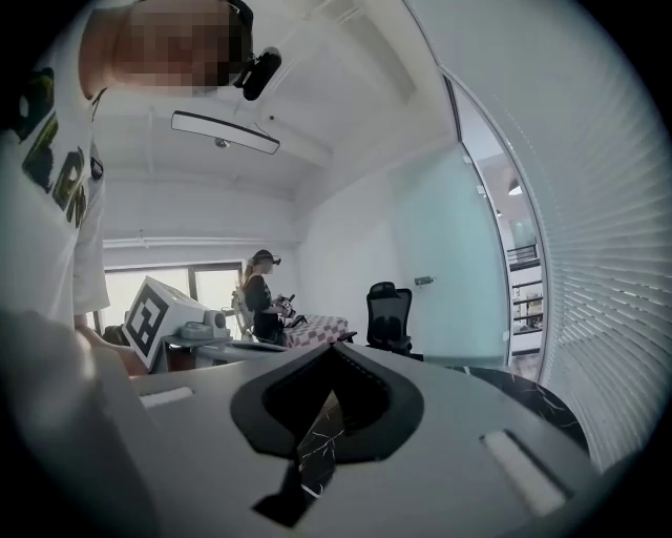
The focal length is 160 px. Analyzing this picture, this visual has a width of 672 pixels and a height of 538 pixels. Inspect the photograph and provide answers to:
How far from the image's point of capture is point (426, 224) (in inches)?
60.29

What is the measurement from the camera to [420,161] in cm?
151.7

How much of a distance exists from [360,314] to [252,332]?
4.615ft

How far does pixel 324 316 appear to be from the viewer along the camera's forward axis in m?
1.886

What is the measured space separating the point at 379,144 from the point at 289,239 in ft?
7.306

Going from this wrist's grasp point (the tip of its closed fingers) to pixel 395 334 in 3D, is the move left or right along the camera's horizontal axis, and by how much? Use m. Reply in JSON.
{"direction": "right", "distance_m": 0.586}

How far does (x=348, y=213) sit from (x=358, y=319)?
5.126ft

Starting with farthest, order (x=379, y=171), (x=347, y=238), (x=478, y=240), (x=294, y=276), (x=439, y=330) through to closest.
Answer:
(x=294, y=276)
(x=347, y=238)
(x=379, y=171)
(x=439, y=330)
(x=478, y=240)

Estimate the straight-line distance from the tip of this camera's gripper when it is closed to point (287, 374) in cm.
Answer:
4.4

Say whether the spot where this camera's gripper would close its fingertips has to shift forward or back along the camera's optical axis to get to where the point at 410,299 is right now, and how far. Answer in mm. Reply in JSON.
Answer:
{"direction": "forward", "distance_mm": 1309}

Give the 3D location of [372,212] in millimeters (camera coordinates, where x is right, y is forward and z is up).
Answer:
(472, 1994, 681)

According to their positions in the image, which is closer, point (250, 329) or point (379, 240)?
point (250, 329)

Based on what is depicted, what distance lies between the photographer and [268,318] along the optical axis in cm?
138.4

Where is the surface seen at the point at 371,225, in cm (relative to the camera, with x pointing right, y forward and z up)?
(45.7, 201.1, 51.2)

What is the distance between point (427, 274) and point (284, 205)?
291.7cm

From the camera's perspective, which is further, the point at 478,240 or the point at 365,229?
the point at 365,229

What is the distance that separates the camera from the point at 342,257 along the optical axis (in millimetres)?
2362

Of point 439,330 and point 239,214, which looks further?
point 239,214

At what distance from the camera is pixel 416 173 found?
1562mm

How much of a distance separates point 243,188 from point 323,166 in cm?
154.4

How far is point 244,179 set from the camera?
2483mm

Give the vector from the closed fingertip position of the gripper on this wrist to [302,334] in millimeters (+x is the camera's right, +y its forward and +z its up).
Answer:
(-294, 1216, -578)

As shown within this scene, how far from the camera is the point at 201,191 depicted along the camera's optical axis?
1.964 metres

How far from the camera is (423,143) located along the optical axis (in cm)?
146.2

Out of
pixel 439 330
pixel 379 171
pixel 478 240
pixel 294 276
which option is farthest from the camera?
pixel 294 276

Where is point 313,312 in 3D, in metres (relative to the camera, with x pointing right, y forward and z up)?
(-0.435, 2.870, -0.912)

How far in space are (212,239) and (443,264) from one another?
9.633ft
